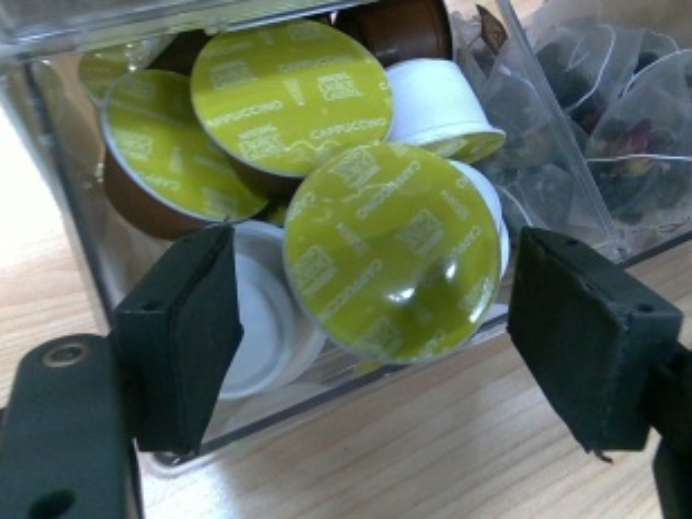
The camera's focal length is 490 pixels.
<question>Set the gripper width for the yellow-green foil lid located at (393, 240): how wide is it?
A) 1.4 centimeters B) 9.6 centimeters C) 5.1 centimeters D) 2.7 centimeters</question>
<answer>C</answer>
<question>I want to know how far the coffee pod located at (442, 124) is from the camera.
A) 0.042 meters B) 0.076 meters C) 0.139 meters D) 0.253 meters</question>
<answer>C</answer>
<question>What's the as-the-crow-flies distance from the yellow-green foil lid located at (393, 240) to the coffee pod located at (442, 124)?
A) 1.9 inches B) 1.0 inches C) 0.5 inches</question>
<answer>A</answer>
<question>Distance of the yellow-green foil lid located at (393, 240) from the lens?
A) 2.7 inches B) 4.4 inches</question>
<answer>B</answer>
